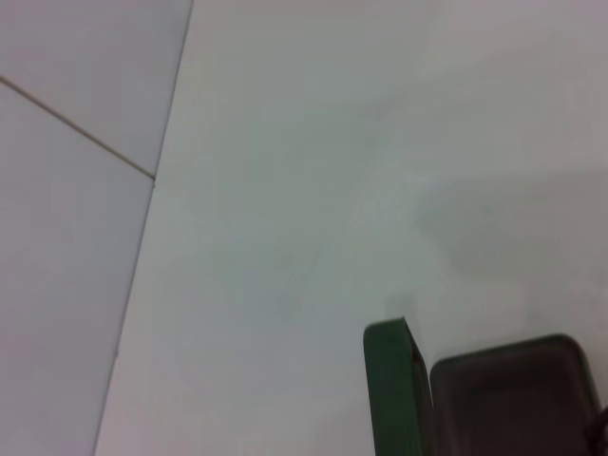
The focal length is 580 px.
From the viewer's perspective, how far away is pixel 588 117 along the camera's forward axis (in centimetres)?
28.4

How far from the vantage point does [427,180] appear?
1.050 feet

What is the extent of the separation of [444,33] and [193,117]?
208mm

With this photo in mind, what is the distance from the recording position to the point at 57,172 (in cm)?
39.1

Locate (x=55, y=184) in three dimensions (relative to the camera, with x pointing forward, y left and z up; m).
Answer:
(0.388, 0.161, 0.031)

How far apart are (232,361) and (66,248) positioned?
0.457 feet

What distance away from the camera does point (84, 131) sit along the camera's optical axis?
1.353ft

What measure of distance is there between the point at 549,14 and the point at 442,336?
18.7 centimetres

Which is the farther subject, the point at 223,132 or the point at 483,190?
the point at 223,132

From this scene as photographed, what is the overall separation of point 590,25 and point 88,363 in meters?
0.36

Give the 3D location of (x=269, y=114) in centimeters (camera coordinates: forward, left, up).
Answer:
(41.8, 2.0, 8.4)

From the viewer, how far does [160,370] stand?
377 millimetres

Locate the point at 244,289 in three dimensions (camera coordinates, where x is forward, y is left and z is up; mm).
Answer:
(364, 33, -37)

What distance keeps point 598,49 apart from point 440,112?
8.3cm

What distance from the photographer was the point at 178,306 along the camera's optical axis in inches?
15.37

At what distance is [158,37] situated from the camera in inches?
19.12

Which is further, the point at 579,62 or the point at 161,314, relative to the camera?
the point at 161,314

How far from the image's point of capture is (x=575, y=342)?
242mm

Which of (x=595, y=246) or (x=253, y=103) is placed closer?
(x=595, y=246)

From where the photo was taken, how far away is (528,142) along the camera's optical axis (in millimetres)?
296

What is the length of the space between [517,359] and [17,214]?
299mm
